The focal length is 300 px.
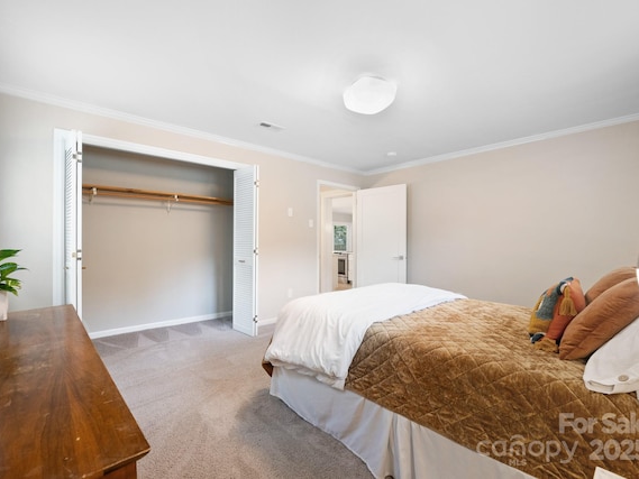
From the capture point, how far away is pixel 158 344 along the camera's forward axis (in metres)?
3.34

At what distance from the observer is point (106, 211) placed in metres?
3.59

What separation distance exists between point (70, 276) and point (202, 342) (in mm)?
1519

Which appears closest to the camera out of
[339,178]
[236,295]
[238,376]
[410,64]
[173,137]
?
[410,64]

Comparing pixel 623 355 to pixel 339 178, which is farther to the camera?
pixel 339 178

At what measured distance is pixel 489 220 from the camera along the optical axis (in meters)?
4.00

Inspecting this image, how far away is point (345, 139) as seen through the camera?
3792 mm

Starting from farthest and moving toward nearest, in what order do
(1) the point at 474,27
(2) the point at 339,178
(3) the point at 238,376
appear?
1. (2) the point at 339,178
2. (3) the point at 238,376
3. (1) the point at 474,27

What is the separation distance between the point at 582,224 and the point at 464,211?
1257 mm

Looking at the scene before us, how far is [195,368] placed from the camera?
2.76 meters

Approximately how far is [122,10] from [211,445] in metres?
2.55

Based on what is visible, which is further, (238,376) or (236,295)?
(236,295)

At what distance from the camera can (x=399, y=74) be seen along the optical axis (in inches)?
90.1

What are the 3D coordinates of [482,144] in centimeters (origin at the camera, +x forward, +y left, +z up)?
(393, -212, 125)

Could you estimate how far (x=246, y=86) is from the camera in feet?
8.16

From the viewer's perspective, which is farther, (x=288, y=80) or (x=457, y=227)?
(x=457, y=227)

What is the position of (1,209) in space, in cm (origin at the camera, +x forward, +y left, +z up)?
(243, 262, 25)

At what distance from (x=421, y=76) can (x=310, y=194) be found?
2.62 meters

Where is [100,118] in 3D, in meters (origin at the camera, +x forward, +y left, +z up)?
(2.92, 2.16, 1.20)

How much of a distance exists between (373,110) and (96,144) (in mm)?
2643

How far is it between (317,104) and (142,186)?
101 inches

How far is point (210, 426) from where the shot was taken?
1.91m

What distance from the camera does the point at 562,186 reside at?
3.48 m
